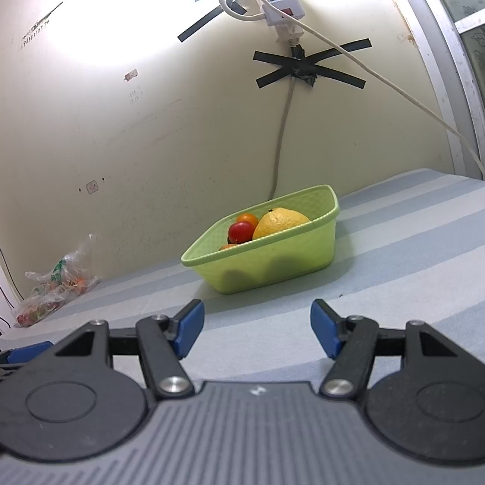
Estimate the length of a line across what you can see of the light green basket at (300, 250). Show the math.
Actual span ≈ 14.7 cm
Edges: (192, 267), (335, 221)
Span in the image = √((335 − 192)² + (267 − 221)²) = 150 px
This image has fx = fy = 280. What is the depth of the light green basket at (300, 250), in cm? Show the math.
Depth = focal length × actual span ÷ span in the image = 280 × 14.7 ÷ 150 = 27.4 cm
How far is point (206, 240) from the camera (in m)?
0.355
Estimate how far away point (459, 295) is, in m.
0.149
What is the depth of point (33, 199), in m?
0.562
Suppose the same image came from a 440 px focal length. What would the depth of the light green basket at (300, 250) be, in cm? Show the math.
Depth = focal length × actual span ÷ span in the image = 440 × 14.7 ÷ 150 = 43.1 cm
